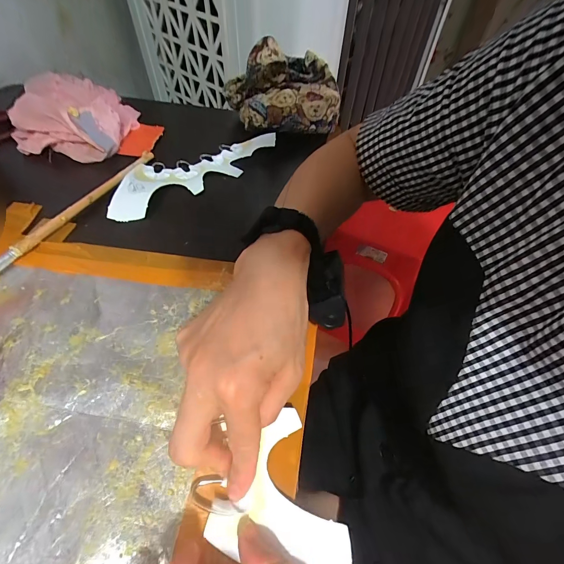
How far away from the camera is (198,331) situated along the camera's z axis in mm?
198

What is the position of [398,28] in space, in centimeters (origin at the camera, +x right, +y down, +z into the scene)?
(28.2, -61.1, 75.1)

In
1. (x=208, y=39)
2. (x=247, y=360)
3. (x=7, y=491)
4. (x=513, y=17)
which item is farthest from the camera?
(x=513, y=17)

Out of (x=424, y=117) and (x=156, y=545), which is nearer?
(x=156, y=545)

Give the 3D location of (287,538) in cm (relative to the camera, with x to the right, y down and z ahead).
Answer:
(0.4, 15.9, 19.2)

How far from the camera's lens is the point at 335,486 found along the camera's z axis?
0.35m

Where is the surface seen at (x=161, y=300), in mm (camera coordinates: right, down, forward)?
(-114, 18, 294)

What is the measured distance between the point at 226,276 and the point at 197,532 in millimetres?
202

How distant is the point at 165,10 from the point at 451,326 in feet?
2.33

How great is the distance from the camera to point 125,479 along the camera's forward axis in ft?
0.68

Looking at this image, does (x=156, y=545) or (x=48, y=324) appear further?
(x=48, y=324)

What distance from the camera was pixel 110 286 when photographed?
30.0 centimetres

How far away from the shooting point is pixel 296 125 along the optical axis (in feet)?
1.46

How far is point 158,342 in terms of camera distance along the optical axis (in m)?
0.27

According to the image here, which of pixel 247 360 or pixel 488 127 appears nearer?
pixel 247 360

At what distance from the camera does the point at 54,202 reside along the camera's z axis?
1.435ft

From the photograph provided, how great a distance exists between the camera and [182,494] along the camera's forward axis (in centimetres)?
20.7

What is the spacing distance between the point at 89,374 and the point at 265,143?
1.115ft

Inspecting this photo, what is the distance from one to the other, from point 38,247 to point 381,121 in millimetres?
367

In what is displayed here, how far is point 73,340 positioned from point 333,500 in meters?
0.31

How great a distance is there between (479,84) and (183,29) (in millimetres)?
583

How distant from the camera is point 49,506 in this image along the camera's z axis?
0.655ft

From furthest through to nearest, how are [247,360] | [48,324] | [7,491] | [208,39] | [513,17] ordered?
[513,17]
[208,39]
[48,324]
[7,491]
[247,360]
